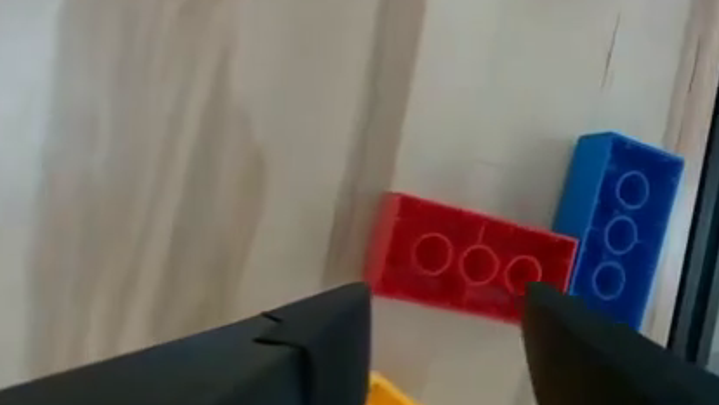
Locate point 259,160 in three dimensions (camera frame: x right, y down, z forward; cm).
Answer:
(-3.1, -1.3, 18.1)

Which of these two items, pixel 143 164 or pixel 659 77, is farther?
pixel 659 77

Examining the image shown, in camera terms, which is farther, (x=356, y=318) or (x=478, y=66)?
(x=478, y=66)

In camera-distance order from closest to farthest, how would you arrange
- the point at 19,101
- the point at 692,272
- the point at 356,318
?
the point at 356,318 < the point at 19,101 < the point at 692,272

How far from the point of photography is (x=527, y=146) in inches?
7.88

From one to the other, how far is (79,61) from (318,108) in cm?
7.0

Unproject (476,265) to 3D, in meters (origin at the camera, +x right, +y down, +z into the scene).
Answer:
(0.038, 0.020, 0.177)

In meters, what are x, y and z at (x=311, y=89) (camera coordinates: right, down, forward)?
(-0.015, -0.036, 0.183)

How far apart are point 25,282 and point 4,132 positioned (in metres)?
0.043

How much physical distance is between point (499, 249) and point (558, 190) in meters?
0.042

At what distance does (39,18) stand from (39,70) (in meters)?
0.015

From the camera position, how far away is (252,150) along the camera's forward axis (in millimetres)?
180

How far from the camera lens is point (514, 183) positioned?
19.9 centimetres

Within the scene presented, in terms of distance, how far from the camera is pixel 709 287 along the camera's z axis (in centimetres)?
21.8

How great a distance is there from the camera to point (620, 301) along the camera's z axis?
0.191 meters

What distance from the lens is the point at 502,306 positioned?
181mm

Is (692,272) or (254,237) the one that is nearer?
(254,237)

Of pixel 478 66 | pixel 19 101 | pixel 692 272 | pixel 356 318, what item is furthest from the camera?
pixel 692 272

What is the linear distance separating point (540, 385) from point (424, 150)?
0.111m

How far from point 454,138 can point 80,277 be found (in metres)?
0.125

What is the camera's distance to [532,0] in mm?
198

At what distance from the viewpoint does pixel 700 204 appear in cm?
21.7

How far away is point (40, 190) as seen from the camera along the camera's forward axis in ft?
0.551
